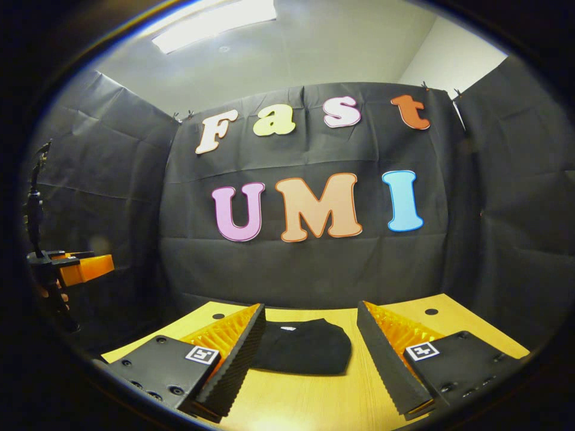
The actual distance between the spot at pixel column 276, row 172 and the spot at pixel column 462, row 168 is close to 942 mm.
The picture puts the spot at pixel column 259, row 363 at a depth of 360 mm.
From the viewpoint of this photo, the spot at pixel column 355, row 218 is 789 mm away.
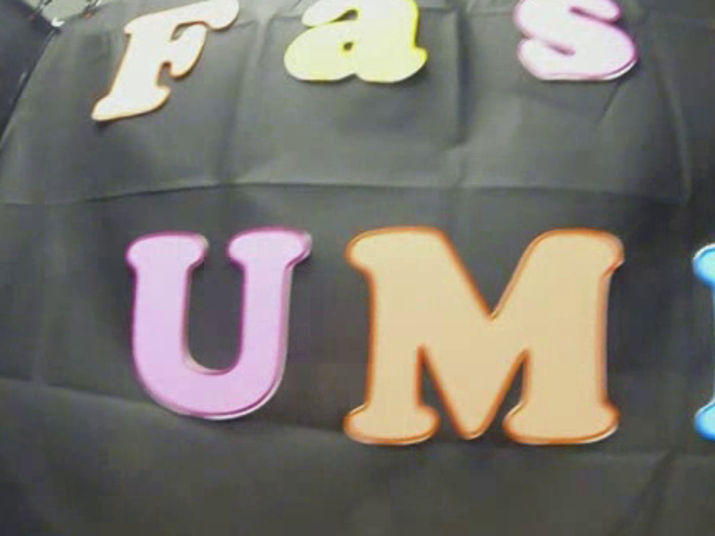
The actual distance between the spot at pixel column 302, row 520 and the spot at pixel column 221, row 209 is close to 495 mm.
The picture puts the spot at pixel column 302, row 520 at a depth of 617 mm.
From the viewpoint of this photo, the spot at pixel column 384, row 395 is 647 mm away.
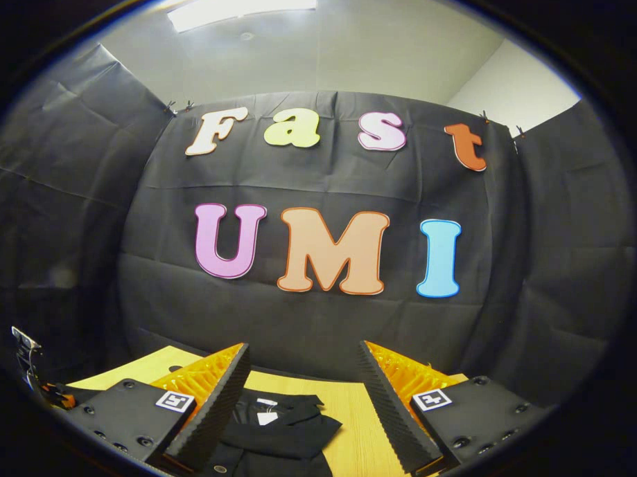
The actual distance between the spot at pixel column 168, row 406 and the spot at pixel column 234, row 322 is close to 713 mm.
The picture puts the spot at pixel column 234, row 322 at a depth of 674 mm.
From the viewpoint of this photo, the spot at pixel column 278, row 259 is 708 mm away.
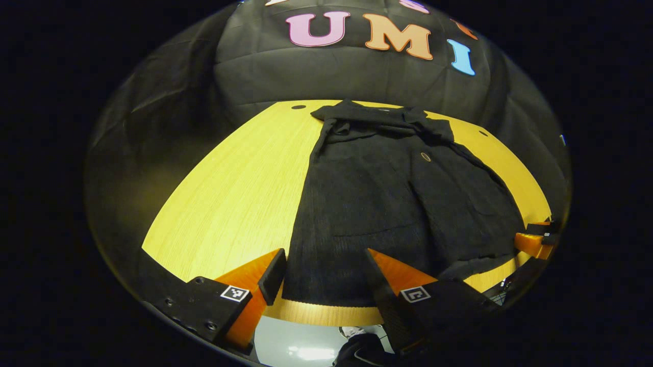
The actual distance between the spot at pixel column 346, row 213 and the spot at pixel column 248, row 190 is close to 133 mm.
The picture puts the spot at pixel column 360, row 163 at a depth of 235 mm.
From the viewpoint of this photo, the spot at pixel column 246, row 195 is 192 mm away.
